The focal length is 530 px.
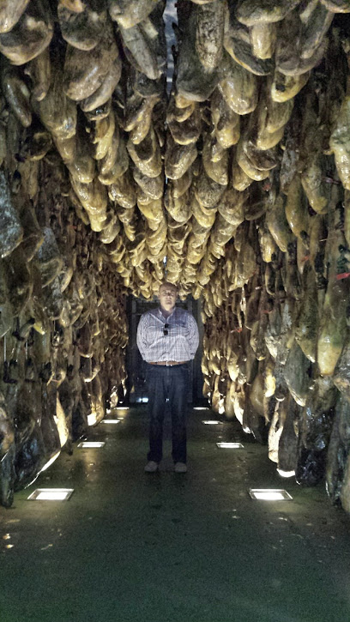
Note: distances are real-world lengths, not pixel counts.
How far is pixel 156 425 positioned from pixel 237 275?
7.83 ft

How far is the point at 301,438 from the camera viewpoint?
12.1 feet

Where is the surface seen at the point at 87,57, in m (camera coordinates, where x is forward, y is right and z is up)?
(2.85, -0.47, 1.37)

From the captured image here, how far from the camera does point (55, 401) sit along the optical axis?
471 cm

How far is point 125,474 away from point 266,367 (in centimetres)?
175

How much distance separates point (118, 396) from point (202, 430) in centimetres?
391

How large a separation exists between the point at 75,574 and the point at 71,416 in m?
3.18

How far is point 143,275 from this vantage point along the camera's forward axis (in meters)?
9.77

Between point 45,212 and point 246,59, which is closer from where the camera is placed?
point 246,59

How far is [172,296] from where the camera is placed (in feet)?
16.0

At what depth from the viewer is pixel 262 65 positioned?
112 inches

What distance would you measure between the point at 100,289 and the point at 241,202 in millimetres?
3363

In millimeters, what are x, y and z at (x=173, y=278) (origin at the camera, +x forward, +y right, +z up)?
(10172, -25, 629)

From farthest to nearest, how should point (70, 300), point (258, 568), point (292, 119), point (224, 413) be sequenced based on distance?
point (224, 413) > point (70, 300) > point (292, 119) > point (258, 568)

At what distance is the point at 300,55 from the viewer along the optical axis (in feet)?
8.58

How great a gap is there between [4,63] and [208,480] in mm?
3358

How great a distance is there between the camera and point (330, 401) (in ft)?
11.6

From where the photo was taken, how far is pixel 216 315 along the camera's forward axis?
390 inches

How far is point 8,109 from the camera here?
10.3 feet

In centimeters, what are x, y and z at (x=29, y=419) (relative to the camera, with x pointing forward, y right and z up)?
(364, -100, -75)

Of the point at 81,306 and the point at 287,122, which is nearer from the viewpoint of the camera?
the point at 287,122

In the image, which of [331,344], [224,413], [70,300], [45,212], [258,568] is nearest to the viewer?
[258,568]

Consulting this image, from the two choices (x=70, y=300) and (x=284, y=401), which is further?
(x=70, y=300)
